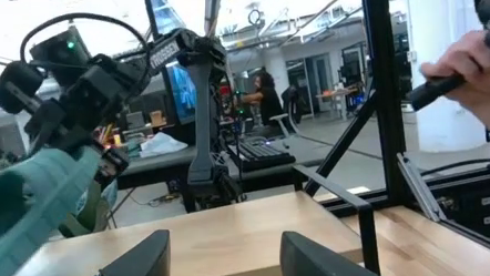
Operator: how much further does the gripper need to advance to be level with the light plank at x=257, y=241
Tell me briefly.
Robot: 9.7 in more.
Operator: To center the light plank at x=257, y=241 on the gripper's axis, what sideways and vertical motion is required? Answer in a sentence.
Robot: The gripper should go 2.3 in to the right and 5.3 in down.
